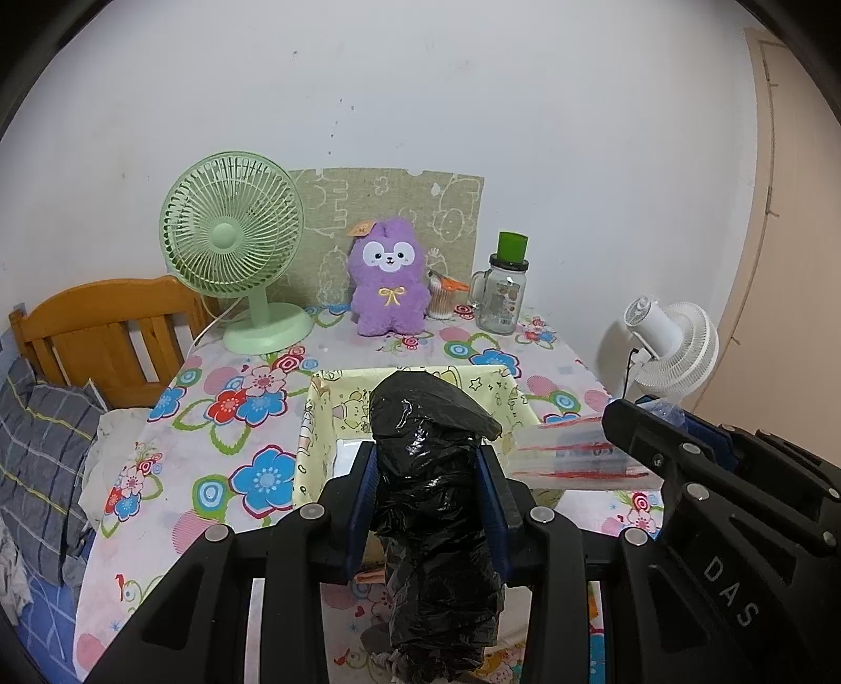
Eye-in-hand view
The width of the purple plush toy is 12.2 centimetres.
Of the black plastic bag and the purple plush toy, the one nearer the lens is the black plastic bag.
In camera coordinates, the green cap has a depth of 51.2 centimetres.
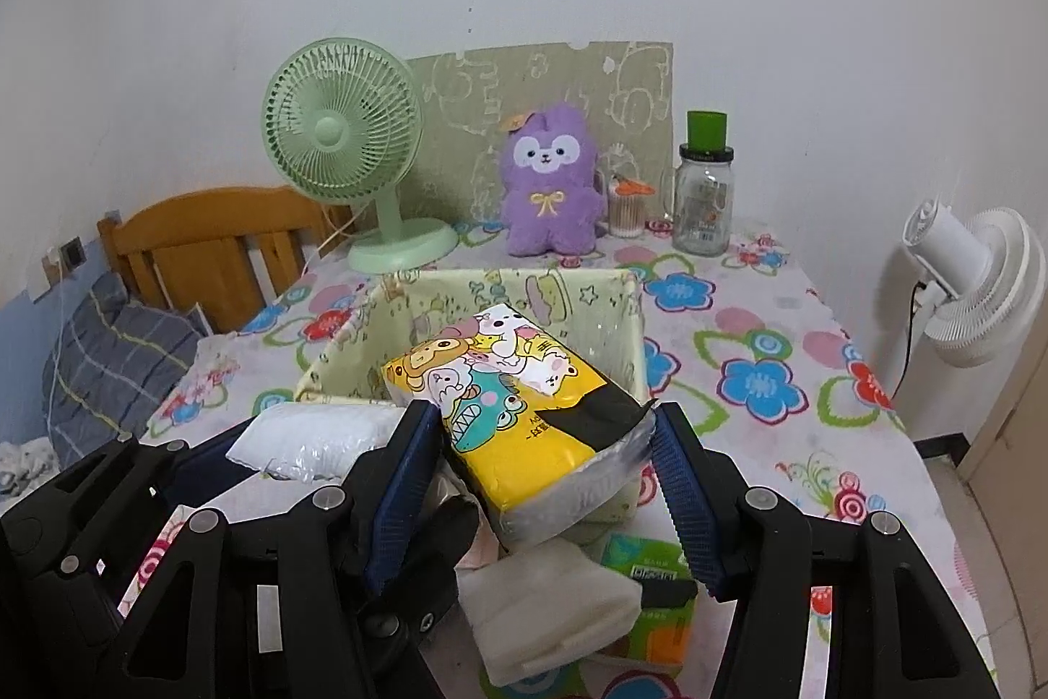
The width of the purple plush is 12.4 centimetres.
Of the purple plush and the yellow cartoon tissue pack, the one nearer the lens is the yellow cartoon tissue pack.
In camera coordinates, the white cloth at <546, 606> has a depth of 16.1 centimetres.
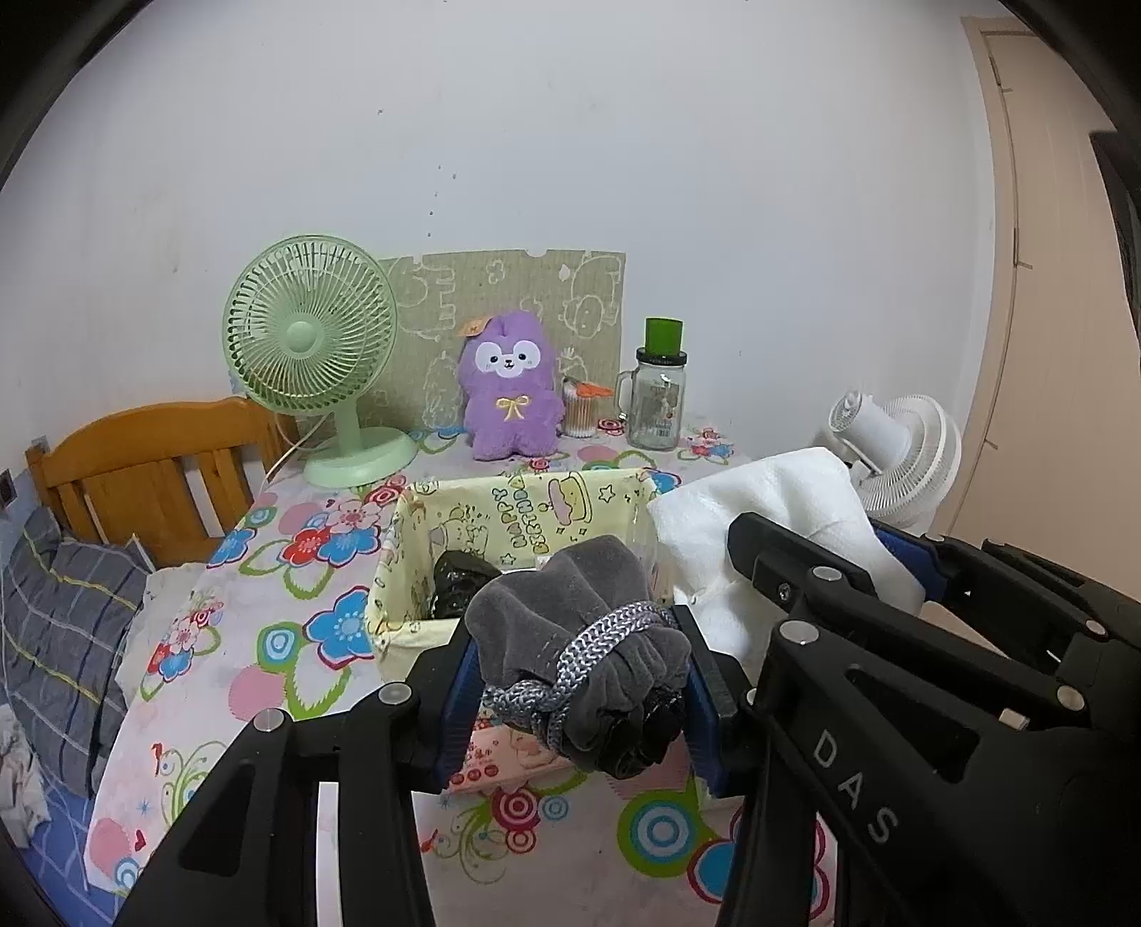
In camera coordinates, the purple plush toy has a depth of 56.9 centimetres.
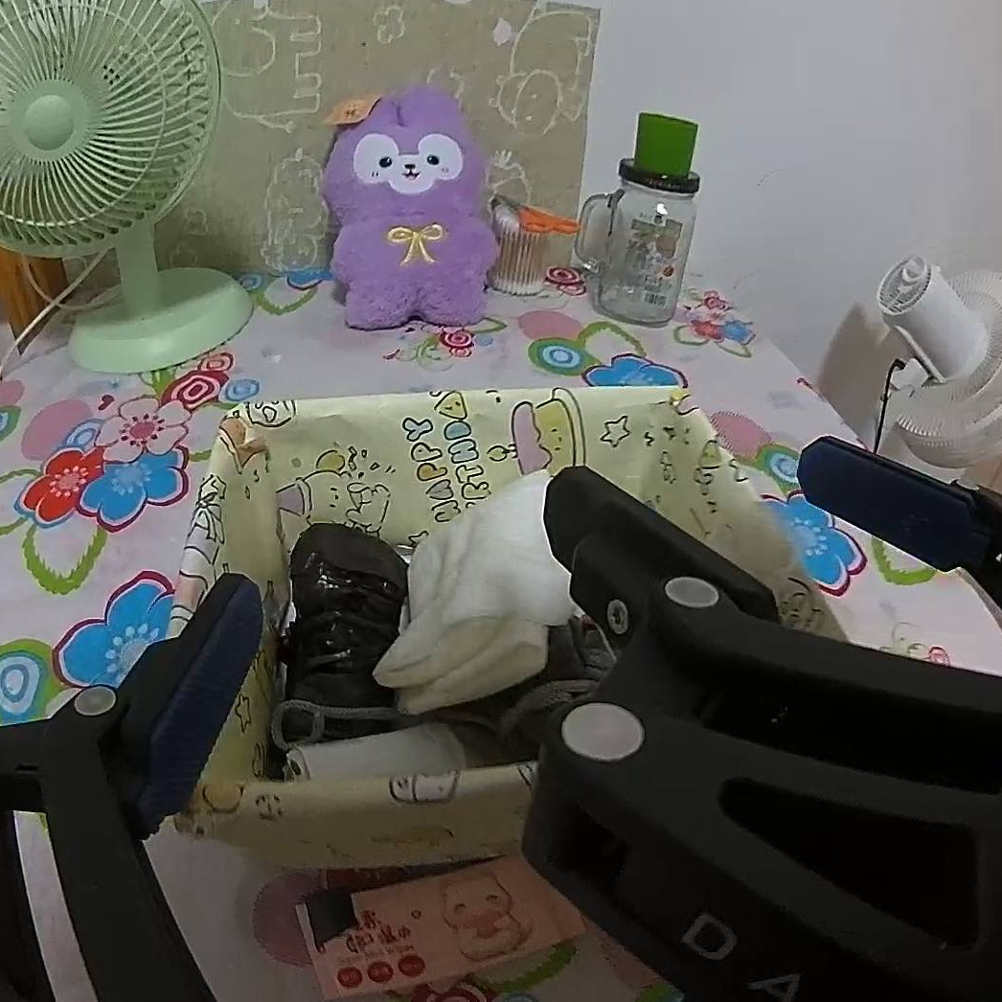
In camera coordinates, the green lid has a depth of 41.5 centimetres.
